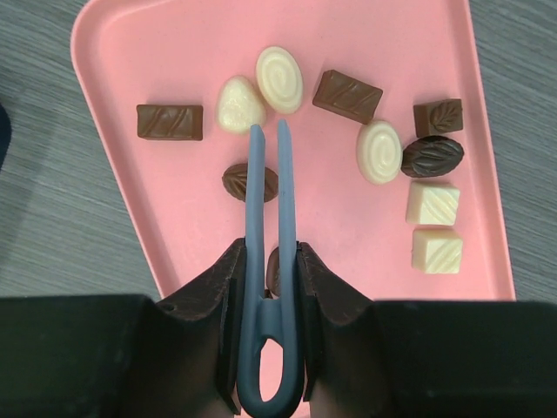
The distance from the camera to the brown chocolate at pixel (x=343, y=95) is 19 cm.
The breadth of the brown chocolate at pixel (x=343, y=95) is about 2 cm.
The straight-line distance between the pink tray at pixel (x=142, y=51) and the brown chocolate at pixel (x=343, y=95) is 12 cm.
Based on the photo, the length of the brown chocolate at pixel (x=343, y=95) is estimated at 4 cm.
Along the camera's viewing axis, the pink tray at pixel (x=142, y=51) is 20 cm out.
